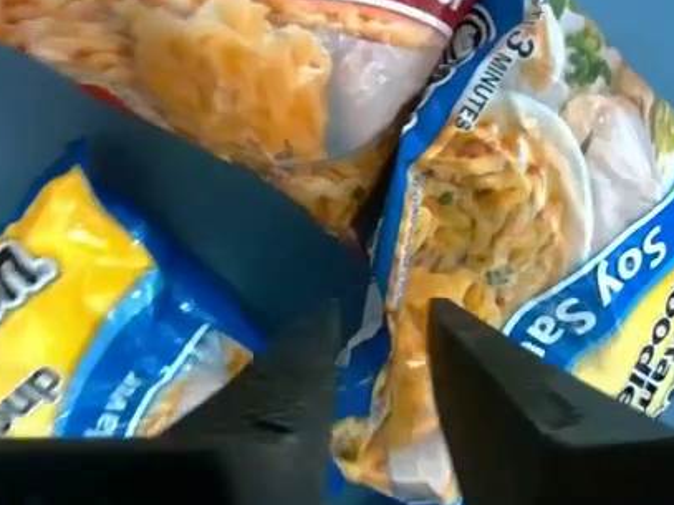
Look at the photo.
Query: Dragging the mouse pointer from the yellow-blue soy sauce packet at (595, 222) to the red-orange packet at (232, 40) in this image, which way would it move, right or left?
A: left
B: right
Result: A
Query: If this image had been mistakenly mirrored left-to-right, on which side of the red-orange packet at (232, 40) would the yellow-blue soy sauce packet at (595, 222) appear, left or right?
A: left
B: right
Result: A
